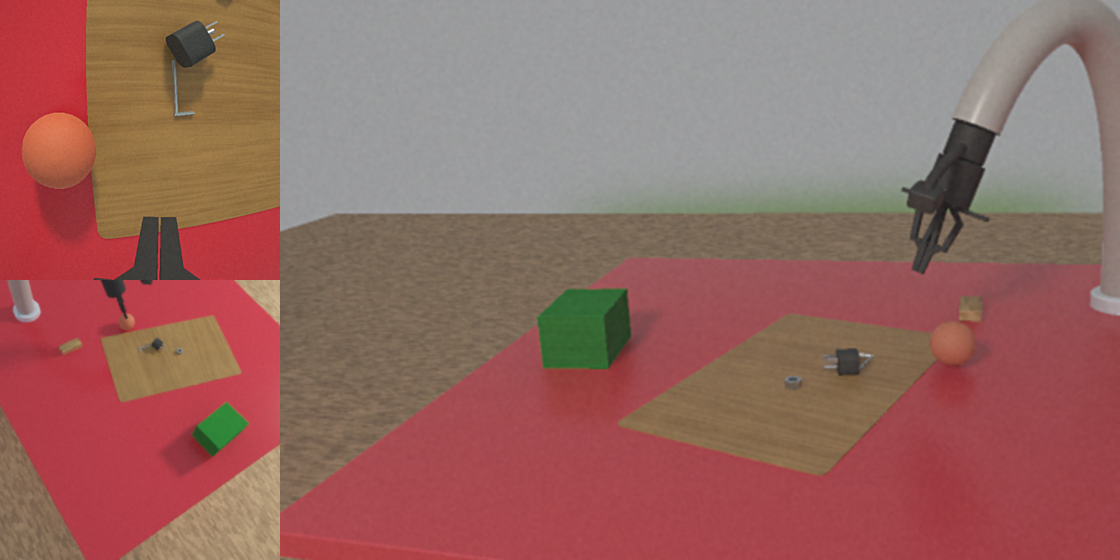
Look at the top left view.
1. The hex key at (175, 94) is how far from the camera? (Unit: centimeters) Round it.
Its depth is about 22 centimeters.
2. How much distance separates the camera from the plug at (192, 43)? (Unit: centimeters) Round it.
18 centimeters.
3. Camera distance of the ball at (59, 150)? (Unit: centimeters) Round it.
16 centimeters, roughly.
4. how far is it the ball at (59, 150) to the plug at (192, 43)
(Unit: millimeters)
Roughly 127 millimeters in a straight line.
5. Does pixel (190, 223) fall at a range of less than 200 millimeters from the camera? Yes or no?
No.
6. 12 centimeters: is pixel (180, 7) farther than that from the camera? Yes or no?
Yes.
